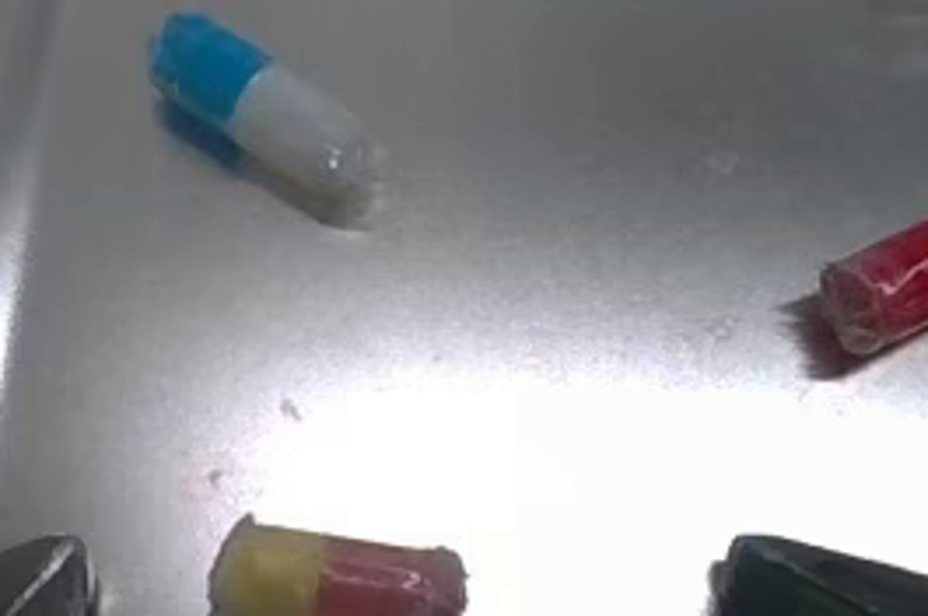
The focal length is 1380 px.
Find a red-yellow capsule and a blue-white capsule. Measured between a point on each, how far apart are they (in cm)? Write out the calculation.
Red-yellow capsule: at (908, 281), depth ≈ 10.6 cm
Blue-white capsule: at (215, 78), depth ≈ 11.5 cm
Gap across the image ≈ 5.7 cm
Depth gap = 11.5 - 10.6 = 0.9 cm
Distance = sqrt(gap across the image^2 + depth gap^2) = sqrt(5.7^2 + 0.9^2) = 5.8 cm
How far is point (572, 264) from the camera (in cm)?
11.7
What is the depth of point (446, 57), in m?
0.124
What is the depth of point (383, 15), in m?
0.126
